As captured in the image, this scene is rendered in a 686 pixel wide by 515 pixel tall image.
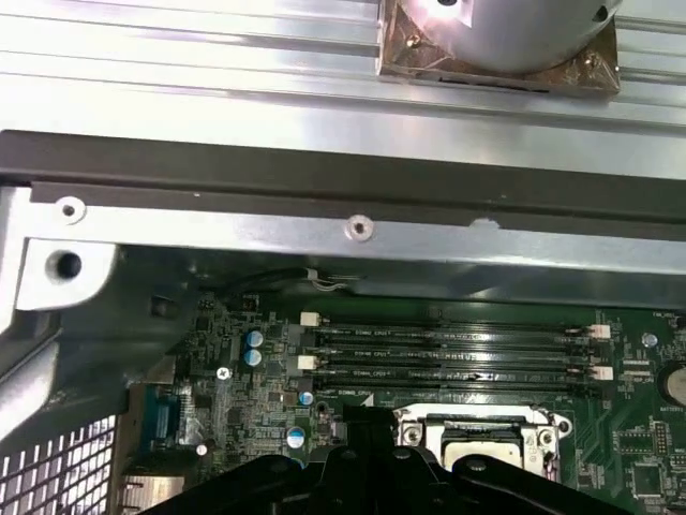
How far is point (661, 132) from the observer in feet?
0.929

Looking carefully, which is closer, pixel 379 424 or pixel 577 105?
pixel 379 424

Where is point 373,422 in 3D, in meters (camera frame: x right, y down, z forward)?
(0.011, 0.052, 0.140)

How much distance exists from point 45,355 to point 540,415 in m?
0.223

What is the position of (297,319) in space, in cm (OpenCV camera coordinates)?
(-2.3, 2.9, 22.2)

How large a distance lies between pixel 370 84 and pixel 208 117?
104 mm

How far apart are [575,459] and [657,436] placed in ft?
0.161

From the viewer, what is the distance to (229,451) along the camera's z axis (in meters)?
0.209

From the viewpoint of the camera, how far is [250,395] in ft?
0.702

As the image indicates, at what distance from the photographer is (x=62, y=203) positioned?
72mm

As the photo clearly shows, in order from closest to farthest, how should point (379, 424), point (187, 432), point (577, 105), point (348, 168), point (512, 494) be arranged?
1. point (348, 168)
2. point (512, 494)
3. point (379, 424)
4. point (187, 432)
5. point (577, 105)

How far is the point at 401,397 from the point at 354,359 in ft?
0.102

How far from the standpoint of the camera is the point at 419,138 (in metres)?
0.270

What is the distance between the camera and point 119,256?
0.244 ft

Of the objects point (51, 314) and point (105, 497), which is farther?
point (105, 497)

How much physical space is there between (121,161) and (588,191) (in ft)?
0.280

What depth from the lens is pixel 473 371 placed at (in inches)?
8.76

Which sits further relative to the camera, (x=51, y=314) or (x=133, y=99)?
(x=133, y=99)

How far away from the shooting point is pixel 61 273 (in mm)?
75

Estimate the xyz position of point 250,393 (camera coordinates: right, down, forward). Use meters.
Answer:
(-0.046, 0.065, 0.214)

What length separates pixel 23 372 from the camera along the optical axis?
80 millimetres

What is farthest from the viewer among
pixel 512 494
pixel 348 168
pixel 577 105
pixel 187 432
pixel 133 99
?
pixel 577 105

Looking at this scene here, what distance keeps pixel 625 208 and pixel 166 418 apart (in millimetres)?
204
